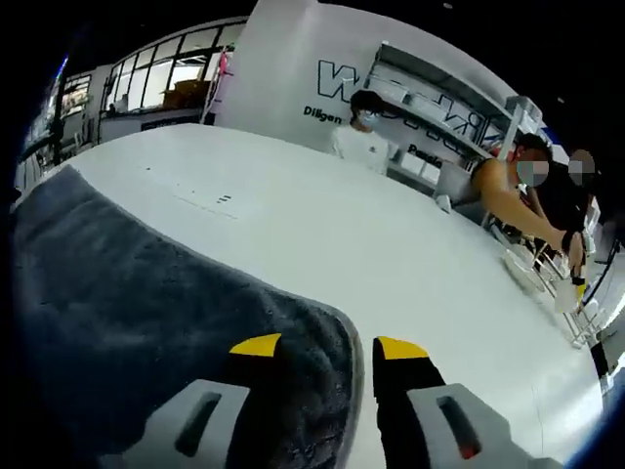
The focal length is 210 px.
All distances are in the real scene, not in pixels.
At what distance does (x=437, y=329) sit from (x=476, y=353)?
2.50 inches

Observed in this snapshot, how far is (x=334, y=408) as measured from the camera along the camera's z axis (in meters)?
0.093

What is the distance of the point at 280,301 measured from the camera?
149 millimetres

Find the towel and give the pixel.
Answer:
[127, 283]

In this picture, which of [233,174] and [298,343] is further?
[233,174]

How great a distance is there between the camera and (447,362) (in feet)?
0.474

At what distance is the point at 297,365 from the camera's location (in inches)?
4.34

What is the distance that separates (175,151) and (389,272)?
1.701ft

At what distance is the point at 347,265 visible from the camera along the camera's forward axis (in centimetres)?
22.1

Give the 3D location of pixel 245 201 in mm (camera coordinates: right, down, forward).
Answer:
(-108, -58, 264)

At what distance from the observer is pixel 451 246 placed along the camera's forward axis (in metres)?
0.381

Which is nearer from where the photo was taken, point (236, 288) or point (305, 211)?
point (236, 288)

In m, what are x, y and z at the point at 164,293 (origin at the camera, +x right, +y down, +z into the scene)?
(-0.115, 0.036, 0.112)

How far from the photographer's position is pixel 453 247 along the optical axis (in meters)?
0.378

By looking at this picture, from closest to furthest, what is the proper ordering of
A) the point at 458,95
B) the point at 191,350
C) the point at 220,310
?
the point at 191,350, the point at 220,310, the point at 458,95

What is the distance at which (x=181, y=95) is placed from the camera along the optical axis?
155.2 centimetres

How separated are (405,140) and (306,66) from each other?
1.454 m

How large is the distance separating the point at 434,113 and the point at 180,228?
7.431 feet
